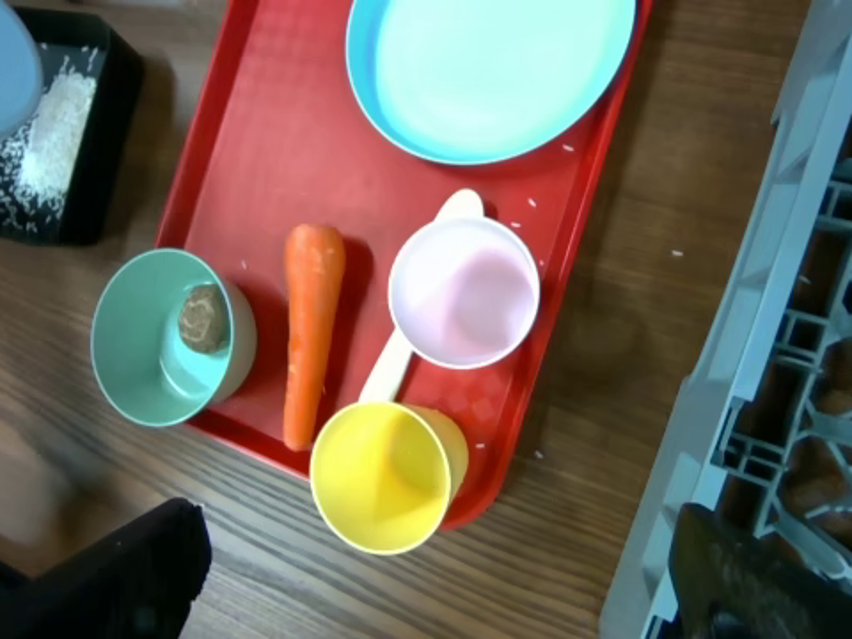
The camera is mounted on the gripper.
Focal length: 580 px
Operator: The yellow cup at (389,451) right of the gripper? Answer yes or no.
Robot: No
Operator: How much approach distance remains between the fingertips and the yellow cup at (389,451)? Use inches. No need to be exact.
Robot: Around 9 inches
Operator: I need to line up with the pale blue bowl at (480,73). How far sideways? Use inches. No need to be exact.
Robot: 1 inch right
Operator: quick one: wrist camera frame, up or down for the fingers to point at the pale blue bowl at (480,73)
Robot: Up
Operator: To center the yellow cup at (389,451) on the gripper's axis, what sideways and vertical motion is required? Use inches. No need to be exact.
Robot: Left 1 inch and down 6 inches
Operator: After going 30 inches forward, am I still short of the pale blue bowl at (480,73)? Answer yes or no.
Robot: No
